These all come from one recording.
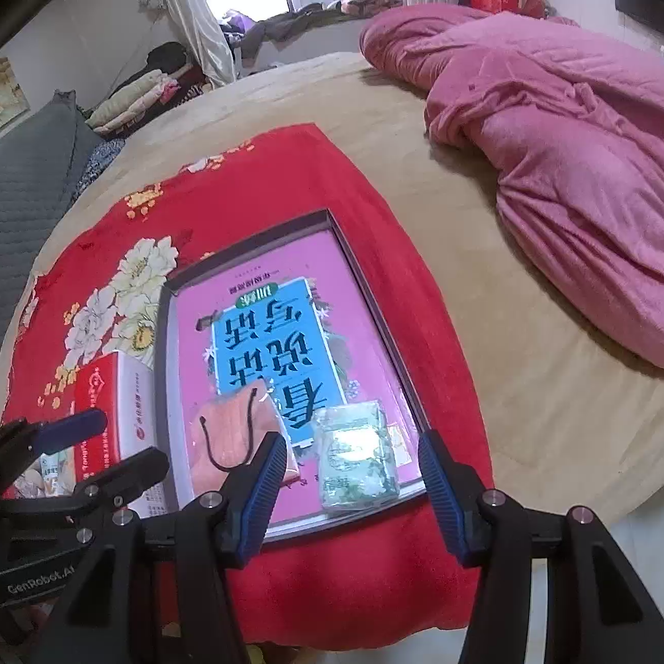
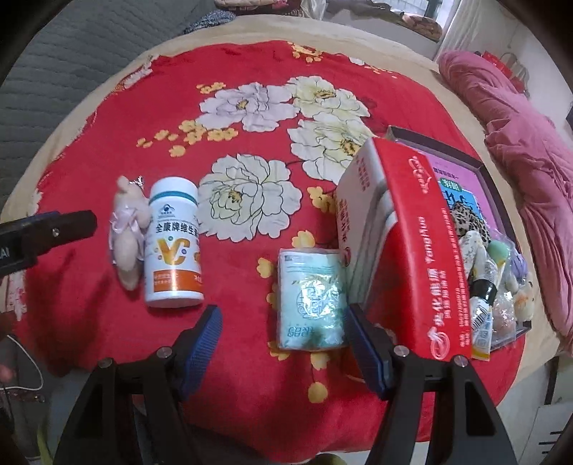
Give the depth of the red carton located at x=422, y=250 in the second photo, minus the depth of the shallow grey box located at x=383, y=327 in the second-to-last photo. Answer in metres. -0.143 m
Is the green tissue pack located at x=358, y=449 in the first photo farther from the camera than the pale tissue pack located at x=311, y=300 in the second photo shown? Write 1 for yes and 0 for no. 1
